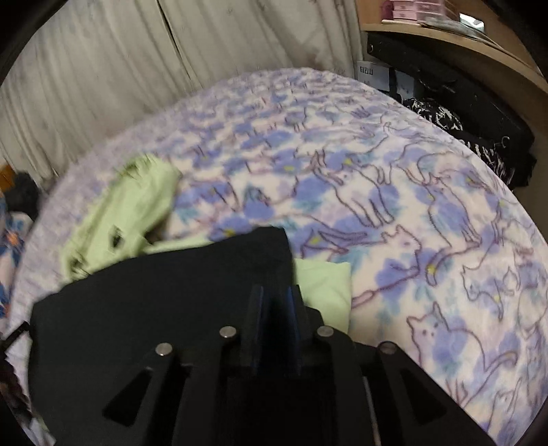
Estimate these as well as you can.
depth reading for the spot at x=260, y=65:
81.2 centimetres.
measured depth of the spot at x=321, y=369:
6.4 centimetres.
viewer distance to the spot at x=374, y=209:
20.6 centimetres.
